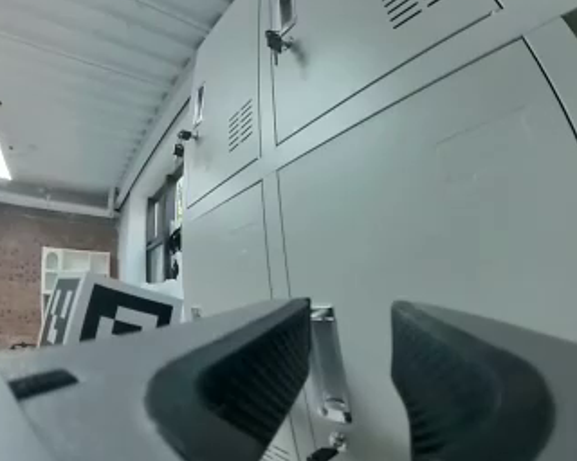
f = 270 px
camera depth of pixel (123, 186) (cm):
376.2
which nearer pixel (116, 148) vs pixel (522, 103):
pixel (522, 103)
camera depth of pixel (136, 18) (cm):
138.8
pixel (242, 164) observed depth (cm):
37.0
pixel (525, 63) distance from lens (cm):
10.7
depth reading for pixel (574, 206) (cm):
9.7
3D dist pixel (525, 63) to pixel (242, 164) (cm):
33.6
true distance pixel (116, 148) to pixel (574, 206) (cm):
369.0
